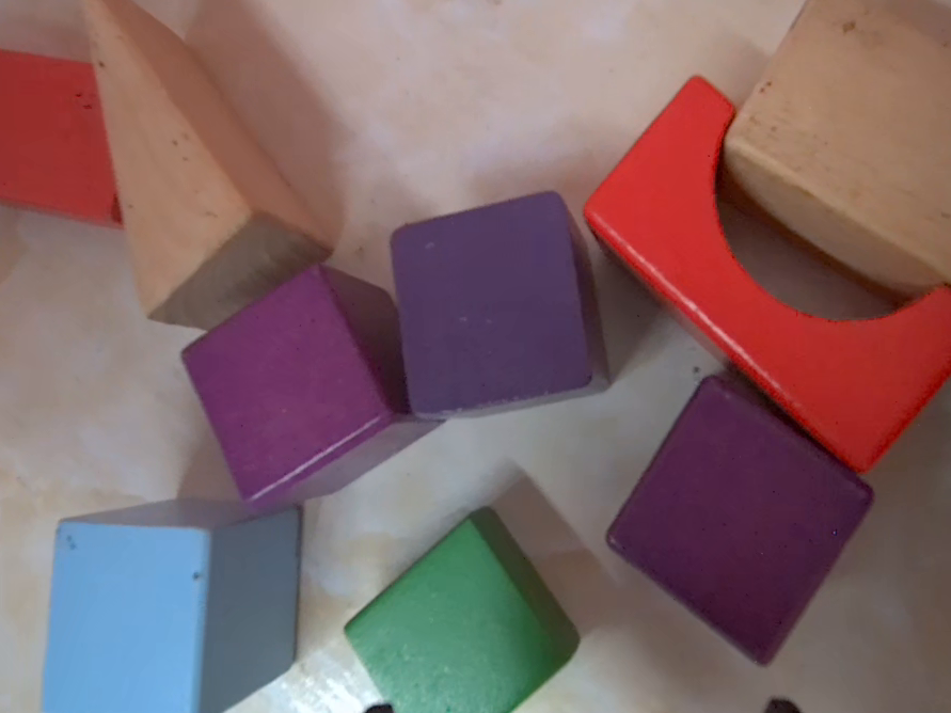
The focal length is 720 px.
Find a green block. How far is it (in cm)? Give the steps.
Pixel: (462, 636)
Edge pixels: (402, 575), (519, 706)
Size in pixels = √((519 − 402)² + (706 − 575)²) = 176 px
Physical size ≈ 2.9 cm
Distance = focal length × physical size / size in pixels = 720 × 2.9 / 176 = 11.9 cm
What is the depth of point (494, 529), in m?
0.133
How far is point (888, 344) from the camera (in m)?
0.107
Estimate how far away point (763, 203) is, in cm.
12.7
